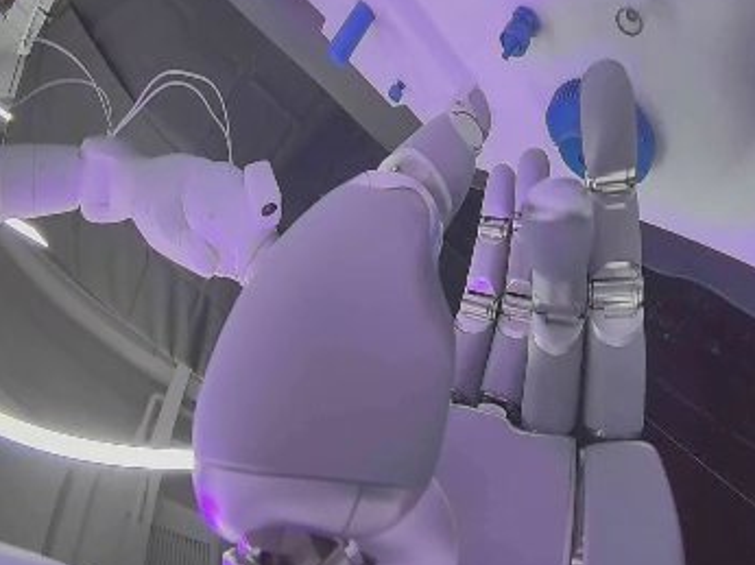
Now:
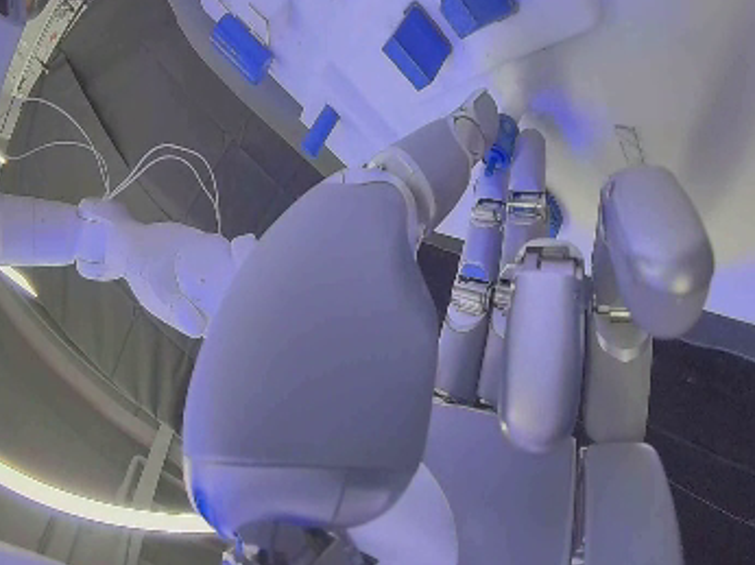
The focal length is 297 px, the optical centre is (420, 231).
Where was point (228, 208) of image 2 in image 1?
[239, 140]
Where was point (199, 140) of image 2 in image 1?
[209, 71]
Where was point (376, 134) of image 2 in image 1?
[421, 39]
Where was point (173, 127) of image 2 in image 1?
[182, 59]
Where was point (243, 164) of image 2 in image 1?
[255, 95]
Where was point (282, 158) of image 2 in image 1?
[296, 88]
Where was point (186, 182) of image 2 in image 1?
[196, 114]
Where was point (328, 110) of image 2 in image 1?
[360, 8]
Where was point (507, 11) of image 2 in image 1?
out of view
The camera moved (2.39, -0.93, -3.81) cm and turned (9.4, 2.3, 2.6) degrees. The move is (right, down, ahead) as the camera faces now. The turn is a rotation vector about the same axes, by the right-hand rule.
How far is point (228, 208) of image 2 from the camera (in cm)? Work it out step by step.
Same point in image 1: (239, 140)
Lens distortion: too large to triangulate
Depth ≈ 109.0 cm
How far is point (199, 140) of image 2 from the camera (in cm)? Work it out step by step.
Same point in image 1: (209, 71)
Lens distortion: too large to triangulate
Depth ≈ 102.6 cm
